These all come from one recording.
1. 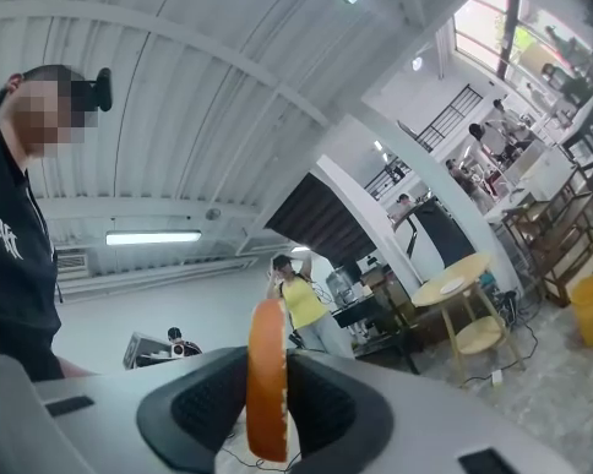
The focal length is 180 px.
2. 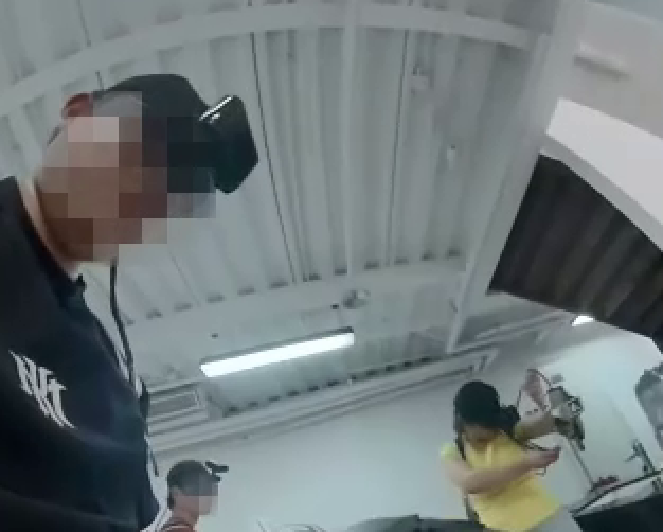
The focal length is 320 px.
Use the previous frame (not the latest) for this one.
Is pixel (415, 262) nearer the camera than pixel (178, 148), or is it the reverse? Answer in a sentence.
Pixel (178, 148) is nearer.
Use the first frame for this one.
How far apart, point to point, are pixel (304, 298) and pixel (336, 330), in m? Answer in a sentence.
I'd say 0.35 m.
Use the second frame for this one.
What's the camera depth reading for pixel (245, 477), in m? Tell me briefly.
About 2.52 m.
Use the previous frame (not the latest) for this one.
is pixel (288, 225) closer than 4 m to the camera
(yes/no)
yes
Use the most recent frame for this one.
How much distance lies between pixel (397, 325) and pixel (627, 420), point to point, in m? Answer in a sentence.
It's about 2.90 m.
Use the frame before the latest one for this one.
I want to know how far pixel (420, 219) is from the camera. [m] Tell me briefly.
Depth: 1.73 m.
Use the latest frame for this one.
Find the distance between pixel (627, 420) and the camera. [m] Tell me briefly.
About 2.28 m.
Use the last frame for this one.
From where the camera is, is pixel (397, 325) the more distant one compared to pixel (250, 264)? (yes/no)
yes
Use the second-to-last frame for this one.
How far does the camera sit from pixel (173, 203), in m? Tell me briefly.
1.69 m from the camera.
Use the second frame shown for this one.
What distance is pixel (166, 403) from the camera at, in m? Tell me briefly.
Around 2.40 m.
